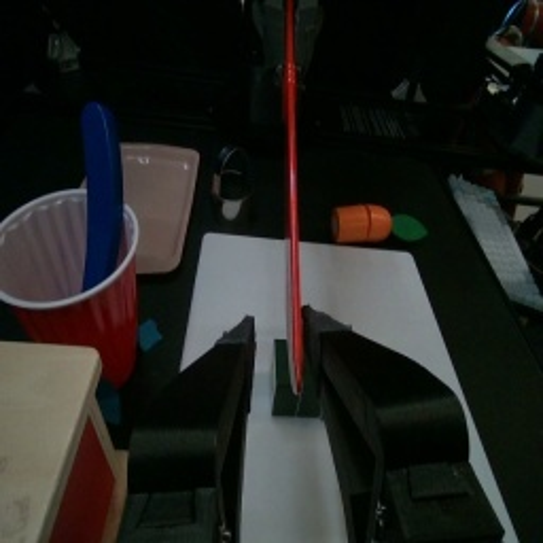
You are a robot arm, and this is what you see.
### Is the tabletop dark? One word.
Yes

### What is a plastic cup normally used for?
It is normally used for holding drinks.

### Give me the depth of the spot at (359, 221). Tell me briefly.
Approximately 392 millimetres.

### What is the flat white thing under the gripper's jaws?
It is a white rectangular board or mat with rounded corners.

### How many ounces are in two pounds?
32 ounces

